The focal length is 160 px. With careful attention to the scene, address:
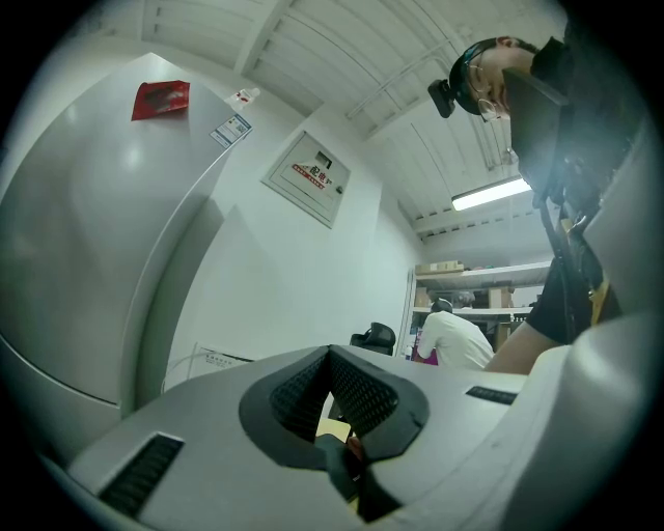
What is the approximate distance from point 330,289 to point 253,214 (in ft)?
1.864

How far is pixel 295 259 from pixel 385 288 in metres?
1.196

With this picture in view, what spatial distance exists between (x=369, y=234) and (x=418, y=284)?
1.315 m

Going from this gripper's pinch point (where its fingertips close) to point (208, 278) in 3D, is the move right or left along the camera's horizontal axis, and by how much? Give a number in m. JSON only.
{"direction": "left", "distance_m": 0.495}

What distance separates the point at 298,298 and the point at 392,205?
6.179ft

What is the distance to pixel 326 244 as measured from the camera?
909 millimetres

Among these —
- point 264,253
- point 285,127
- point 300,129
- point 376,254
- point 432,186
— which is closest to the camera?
point 264,253

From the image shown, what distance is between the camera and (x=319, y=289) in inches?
33.38

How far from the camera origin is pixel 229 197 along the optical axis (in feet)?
2.529

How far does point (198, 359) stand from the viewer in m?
0.449

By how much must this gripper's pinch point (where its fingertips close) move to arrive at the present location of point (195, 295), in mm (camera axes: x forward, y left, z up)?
(373, 530, -59)

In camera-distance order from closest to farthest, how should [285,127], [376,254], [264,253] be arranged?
[264,253] → [285,127] → [376,254]

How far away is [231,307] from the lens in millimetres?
566

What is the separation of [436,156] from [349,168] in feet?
3.868

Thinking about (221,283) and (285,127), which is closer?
(221,283)

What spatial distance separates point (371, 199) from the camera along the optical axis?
1272mm

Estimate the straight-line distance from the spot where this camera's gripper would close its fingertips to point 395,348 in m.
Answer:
2.084

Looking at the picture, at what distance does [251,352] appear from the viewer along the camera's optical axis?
23.18 inches

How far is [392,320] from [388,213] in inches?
52.73

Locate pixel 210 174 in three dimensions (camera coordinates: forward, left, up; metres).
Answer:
(0.347, 0.353, 0.264)

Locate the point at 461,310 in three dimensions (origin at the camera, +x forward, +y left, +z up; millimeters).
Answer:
(1461, -1477, -516)

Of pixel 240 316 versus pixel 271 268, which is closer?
pixel 240 316

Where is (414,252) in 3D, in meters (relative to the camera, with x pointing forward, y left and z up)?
(2.331, -1.314, 0.211)

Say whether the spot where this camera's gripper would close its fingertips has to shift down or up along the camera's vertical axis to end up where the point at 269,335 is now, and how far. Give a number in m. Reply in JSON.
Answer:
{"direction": "down", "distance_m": 0.265}

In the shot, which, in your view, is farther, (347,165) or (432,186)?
(432,186)

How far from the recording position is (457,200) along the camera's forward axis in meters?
1.357

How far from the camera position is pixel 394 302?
5.803 feet
